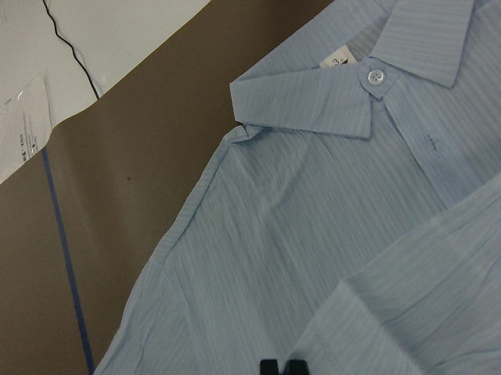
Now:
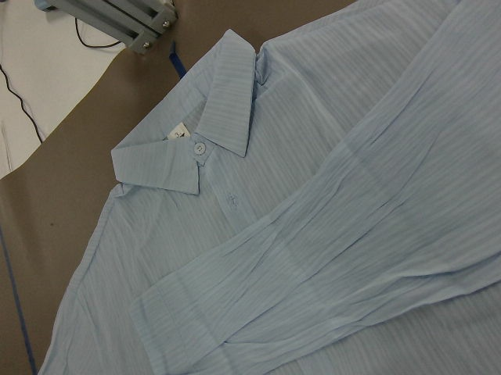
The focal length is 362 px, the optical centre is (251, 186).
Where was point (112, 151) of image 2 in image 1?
[231, 84]
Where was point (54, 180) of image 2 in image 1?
[136, 123]
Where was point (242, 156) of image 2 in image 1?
[447, 87]
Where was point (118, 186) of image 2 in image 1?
[238, 128]
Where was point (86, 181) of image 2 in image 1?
[185, 124]
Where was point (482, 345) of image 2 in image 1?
out of view
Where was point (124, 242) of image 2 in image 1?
[243, 201]
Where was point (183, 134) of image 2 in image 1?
[346, 61]
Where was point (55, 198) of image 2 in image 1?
[136, 145]
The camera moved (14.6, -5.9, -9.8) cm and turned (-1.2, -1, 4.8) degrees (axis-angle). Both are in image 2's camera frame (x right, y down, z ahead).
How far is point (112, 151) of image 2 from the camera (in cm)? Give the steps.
Same point in image 1: (231, 84)
Lens distortion: small
With the camera's turn undone = (231, 84) rotated by (1.2, 1, -4.8) degrees = (228, 78)
Parallax in x = 228 - 112 = 116 px
Pixels from centre = 228 - 251 = -23 px
Depth = (focal length * move right - pixels from centre * move ahead) / parallax = (362 * 14.6 - (-23) * (-9.8)) / 116 = (5285.2 - 225.4) / 116 = 5059.8 / 116 = 43.6 cm
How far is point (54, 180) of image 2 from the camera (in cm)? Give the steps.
Same point in image 1: (136, 123)
Lens distortion: small
With the camera's turn undone = (136, 123) rotated by (1.2, 1, -4.8) degrees = (137, 125)
Parallax in x = 137 - 54 = 83 px
Pixels from centre = 137 - 251 = -114 px
Depth = (focal length * move right - pixels from centre * move ahead) / parallax = (362 * 14.6 - (-114) * (-9.8)) / 83 = (5285.2 - 1117.2) / 83 = 4168 / 83 = 50.2 cm
